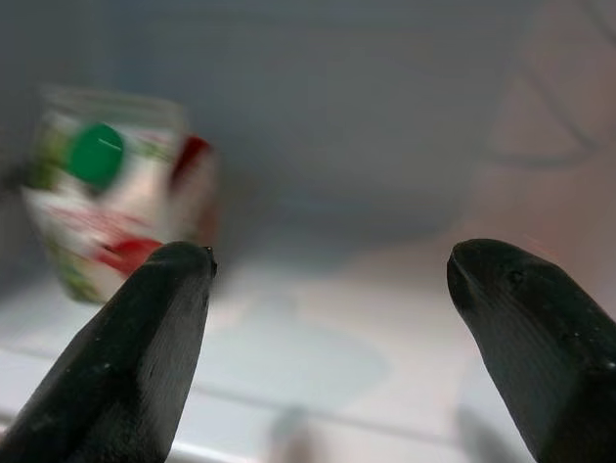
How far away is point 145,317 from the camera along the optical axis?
0.212 feet

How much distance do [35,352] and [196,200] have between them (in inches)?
3.85

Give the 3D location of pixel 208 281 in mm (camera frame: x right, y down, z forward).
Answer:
(-24, 12, 94)

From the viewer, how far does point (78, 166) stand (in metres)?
0.172

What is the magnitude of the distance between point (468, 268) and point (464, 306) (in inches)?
0.42

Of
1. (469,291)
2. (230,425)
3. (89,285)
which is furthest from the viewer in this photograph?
(89,285)

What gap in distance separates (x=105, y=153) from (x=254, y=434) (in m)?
0.133

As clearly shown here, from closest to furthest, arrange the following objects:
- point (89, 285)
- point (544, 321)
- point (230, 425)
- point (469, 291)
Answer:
point (544, 321)
point (469, 291)
point (230, 425)
point (89, 285)

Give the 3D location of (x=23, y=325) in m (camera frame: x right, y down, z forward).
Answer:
(-0.130, 0.043, 0.179)

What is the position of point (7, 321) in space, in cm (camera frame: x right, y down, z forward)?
(-13.9, 4.1, 18.0)

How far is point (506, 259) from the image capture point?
0.078 metres

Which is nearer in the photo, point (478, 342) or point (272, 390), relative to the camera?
point (478, 342)

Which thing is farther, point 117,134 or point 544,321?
point 117,134

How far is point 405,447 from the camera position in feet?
0.445

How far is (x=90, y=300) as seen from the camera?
0.193m

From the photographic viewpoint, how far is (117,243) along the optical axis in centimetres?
17.8

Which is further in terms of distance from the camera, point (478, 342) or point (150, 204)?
point (150, 204)

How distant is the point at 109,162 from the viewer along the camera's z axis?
0.568ft

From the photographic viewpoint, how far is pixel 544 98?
0.223m

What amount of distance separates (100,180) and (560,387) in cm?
17.8

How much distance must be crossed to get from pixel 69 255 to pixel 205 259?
12.7 centimetres

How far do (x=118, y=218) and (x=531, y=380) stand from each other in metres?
0.166

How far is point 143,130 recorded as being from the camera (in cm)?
18.1
